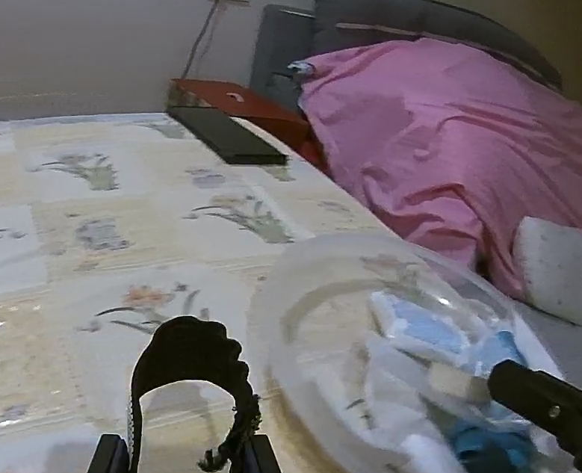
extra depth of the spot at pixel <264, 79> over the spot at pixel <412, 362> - 1534 mm
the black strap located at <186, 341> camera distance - 137 mm
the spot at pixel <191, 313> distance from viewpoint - 265 mm
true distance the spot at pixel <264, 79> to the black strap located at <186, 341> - 1768 mm
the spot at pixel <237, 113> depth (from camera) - 1370 mm
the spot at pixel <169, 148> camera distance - 460 mm
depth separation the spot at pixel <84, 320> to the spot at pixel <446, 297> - 141 mm
